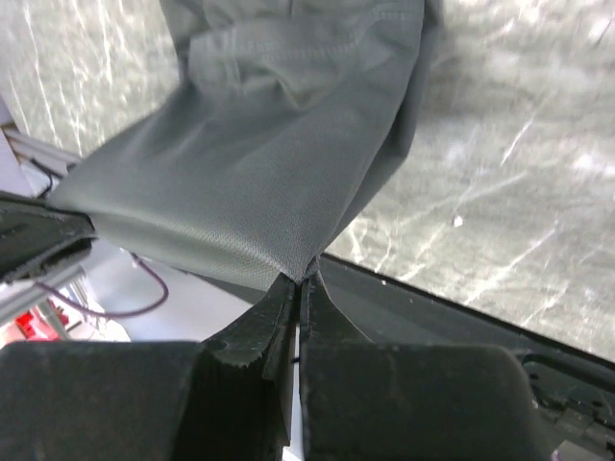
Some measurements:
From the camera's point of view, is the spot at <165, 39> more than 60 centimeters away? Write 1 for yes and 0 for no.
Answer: 0
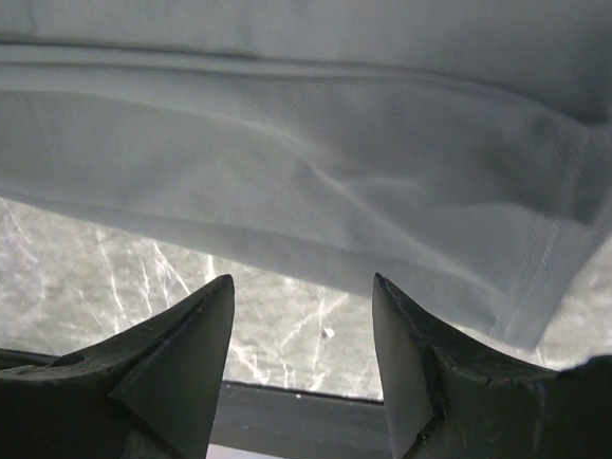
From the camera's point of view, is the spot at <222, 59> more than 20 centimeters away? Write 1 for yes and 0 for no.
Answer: 0
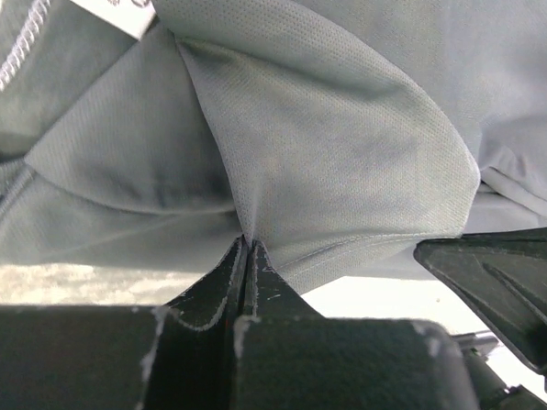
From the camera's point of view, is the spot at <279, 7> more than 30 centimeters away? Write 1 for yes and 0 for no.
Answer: 0
